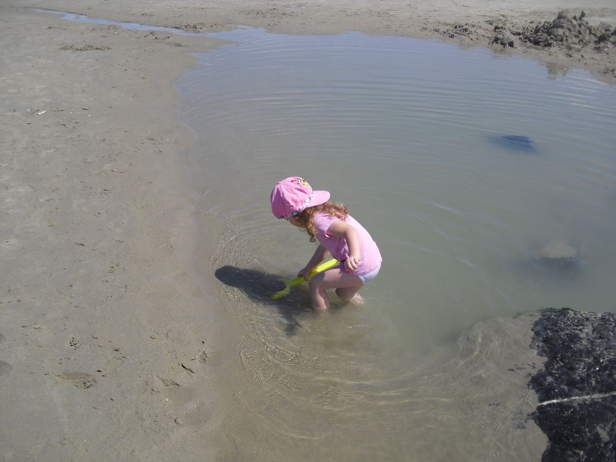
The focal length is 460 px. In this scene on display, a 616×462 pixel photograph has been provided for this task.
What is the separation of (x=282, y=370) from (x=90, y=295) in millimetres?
1535

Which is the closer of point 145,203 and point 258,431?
point 258,431

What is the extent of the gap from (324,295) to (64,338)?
6.06 feet

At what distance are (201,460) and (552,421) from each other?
1.97m

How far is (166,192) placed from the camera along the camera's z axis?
4.95m

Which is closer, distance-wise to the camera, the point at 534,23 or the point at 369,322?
the point at 369,322

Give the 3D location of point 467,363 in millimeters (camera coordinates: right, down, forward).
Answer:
(1084, 899, 3133)

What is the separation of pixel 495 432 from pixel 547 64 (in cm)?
971

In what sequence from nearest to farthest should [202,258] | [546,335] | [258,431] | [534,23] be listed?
[258,431] < [546,335] < [202,258] < [534,23]

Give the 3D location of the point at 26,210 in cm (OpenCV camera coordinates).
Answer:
(-262, -19, 430)

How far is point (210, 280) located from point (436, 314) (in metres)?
1.84

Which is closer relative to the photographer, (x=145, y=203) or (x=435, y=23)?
(x=145, y=203)

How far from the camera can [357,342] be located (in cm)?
338

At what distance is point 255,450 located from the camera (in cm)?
251

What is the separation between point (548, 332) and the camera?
10.6 ft

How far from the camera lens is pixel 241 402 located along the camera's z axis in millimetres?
2783

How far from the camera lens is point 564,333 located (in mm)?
3152

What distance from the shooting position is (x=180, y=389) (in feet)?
9.17

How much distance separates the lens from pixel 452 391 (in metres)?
2.93

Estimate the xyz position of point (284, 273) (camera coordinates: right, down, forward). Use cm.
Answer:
(-21, 37, 407)

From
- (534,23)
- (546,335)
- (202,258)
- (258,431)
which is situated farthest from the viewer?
(534,23)

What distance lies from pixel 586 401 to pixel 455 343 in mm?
883

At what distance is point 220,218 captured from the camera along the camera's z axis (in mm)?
4645
